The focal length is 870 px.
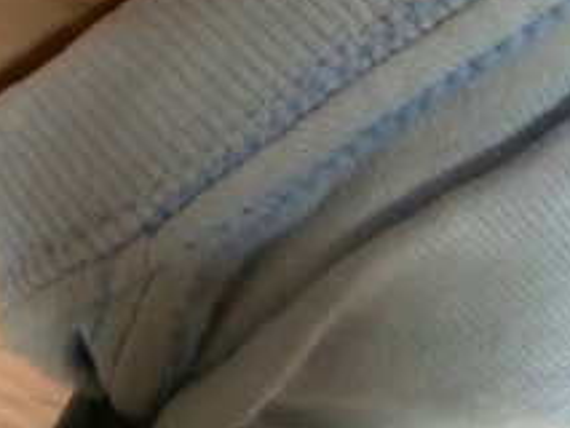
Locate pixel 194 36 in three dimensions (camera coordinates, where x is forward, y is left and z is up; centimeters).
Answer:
(8.1, 0.9, 1.7)

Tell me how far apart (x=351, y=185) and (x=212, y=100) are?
0.02 m

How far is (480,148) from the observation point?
0.286 feet

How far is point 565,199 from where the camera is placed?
3.49 inches

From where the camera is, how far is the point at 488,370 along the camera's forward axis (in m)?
0.10

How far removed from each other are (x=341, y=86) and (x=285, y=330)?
0.03 metres

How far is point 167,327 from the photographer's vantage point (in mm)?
93

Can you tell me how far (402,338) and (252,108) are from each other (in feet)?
0.10

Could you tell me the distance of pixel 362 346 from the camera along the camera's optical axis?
0.10m

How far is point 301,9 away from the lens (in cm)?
8.0

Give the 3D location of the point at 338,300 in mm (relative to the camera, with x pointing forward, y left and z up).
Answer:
(92, -5, -9)

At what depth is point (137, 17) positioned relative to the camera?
0.264ft

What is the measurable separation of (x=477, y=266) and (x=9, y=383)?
5.5 cm

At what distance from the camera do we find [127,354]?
0.09 meters

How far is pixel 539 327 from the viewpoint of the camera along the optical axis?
9.4 cm

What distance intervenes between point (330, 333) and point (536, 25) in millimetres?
37

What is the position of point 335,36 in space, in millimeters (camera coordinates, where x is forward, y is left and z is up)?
(81, -5, 17)
